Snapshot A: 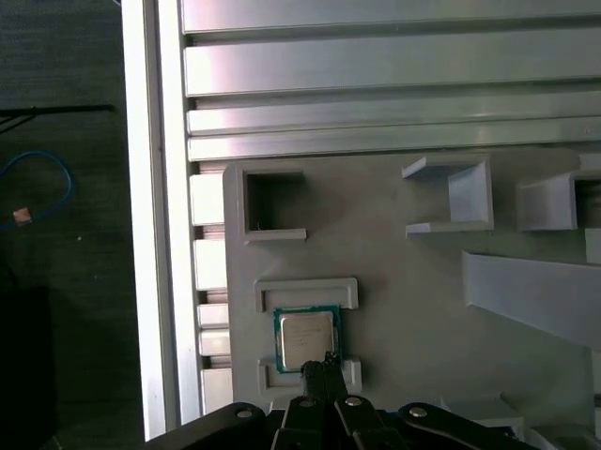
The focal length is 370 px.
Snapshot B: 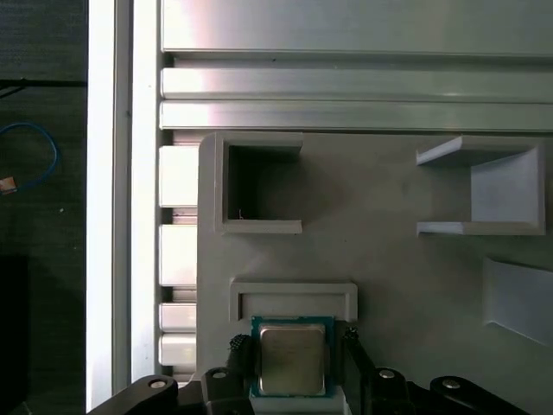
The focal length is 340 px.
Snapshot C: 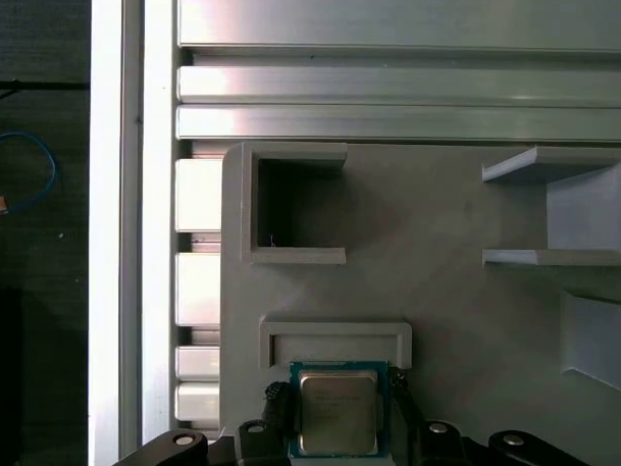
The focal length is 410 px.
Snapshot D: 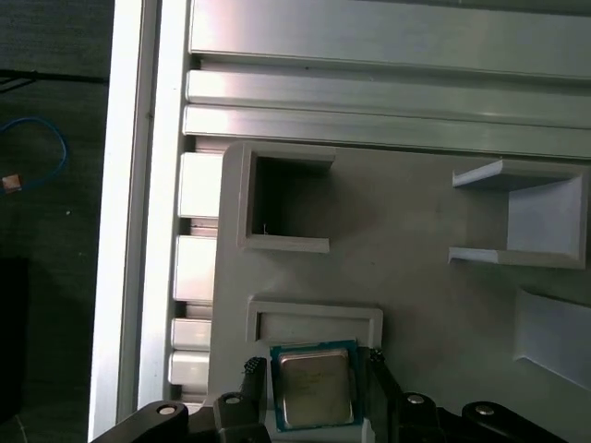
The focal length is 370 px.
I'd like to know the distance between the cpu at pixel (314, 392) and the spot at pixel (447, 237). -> 9.2 cm
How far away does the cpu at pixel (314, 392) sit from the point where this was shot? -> 15.4 cm
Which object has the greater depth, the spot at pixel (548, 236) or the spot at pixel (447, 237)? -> The spot at pixel (447, 237)
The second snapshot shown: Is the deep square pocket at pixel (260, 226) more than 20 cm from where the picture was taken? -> No
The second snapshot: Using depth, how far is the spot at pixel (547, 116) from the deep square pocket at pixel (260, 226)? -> 16.5 cm
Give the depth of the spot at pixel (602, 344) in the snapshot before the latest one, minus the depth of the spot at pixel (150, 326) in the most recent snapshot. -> -3.0 cm
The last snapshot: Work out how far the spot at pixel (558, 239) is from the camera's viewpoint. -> 13.9 cm
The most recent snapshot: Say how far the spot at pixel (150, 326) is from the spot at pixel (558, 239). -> 18.0 cm
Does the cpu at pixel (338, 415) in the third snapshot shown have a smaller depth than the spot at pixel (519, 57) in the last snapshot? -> Yes
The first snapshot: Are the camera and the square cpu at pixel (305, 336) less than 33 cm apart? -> Yes
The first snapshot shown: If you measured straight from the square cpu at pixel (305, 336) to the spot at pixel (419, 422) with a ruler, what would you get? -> 11.2 cm
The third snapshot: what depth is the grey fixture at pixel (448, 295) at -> 16.6 cm
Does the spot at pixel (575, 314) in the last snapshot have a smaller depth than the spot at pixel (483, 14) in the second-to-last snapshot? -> Yes
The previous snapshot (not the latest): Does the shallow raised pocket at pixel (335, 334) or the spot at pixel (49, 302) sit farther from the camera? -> The spot at pixel (49, 302)
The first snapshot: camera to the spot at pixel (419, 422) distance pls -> 10.1 cm
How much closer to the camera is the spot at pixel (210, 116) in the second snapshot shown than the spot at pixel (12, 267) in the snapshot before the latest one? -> 85.5 cm
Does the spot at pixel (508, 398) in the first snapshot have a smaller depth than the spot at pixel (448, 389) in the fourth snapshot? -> No
